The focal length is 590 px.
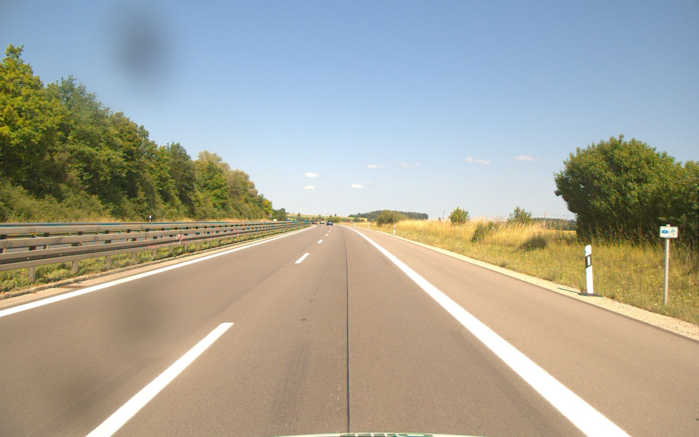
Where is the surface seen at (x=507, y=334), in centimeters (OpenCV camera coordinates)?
(208, 155, 801)

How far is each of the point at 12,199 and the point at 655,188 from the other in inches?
1711

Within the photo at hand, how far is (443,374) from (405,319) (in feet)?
10.8

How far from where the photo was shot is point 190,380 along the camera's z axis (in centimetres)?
556

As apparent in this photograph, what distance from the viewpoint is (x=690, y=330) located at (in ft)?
28.3

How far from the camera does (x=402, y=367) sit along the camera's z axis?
606cm

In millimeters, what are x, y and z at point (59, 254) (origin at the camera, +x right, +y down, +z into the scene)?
(-6564, 845, 13065)

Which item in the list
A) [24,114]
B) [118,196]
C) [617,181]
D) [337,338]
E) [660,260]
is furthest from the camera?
[118,196]

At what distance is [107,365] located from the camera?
6019mm

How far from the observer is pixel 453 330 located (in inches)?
323

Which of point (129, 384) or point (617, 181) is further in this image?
point (617, 181)

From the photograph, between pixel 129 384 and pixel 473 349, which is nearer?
pixel 129 384

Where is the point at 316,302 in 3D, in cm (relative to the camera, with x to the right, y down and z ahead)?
(-71, 154, 1087)

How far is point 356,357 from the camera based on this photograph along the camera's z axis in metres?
6.53

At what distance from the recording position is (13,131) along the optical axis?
148ft

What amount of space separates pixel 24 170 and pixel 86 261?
37.1 meters

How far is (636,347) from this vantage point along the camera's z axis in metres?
7.26

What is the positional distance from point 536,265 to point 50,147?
42.8 metres

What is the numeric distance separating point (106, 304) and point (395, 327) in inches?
206

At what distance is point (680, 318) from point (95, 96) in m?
62.9

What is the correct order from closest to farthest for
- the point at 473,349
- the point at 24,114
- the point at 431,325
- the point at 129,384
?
the point at 129,384
the point at 473,349
the point at 431,325
the point at 24,114

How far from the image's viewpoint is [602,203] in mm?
20922
